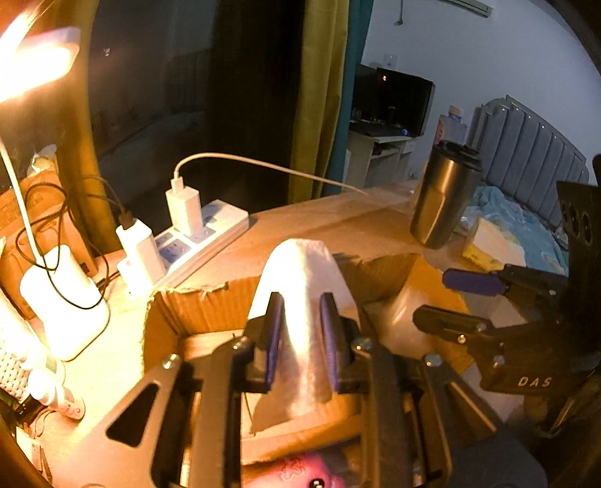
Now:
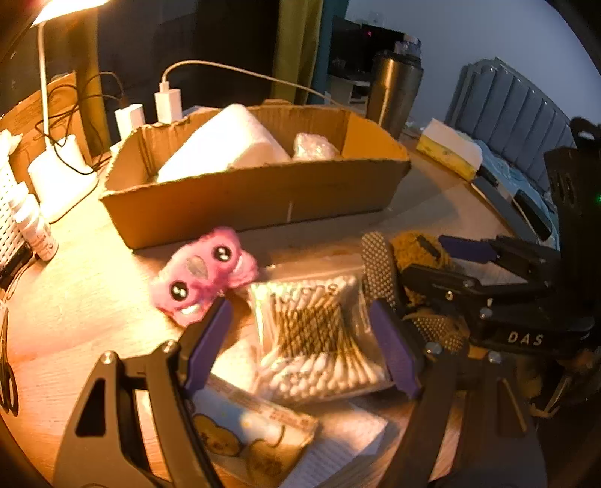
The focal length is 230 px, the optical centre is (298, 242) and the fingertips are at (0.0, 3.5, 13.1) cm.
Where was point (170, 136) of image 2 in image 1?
[202, 303]
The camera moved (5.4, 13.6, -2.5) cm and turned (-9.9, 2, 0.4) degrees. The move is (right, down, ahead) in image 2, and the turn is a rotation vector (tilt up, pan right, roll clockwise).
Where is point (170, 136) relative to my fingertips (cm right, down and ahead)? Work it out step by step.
In image 1: (202, 303)
Lens distortion: too large to triangulate
Depth ~ 20.2 cm
Right of the camera ~ -13.9 cm
Down from the camera ~ -11.5 cm
Offset = (right, down, depth) - fingertips = (-13.9, -11.5, 20.2) - (0.0, 3.5, 13.1) = (-13.9, -15.0, 7.1) cm
Between the fingers? no
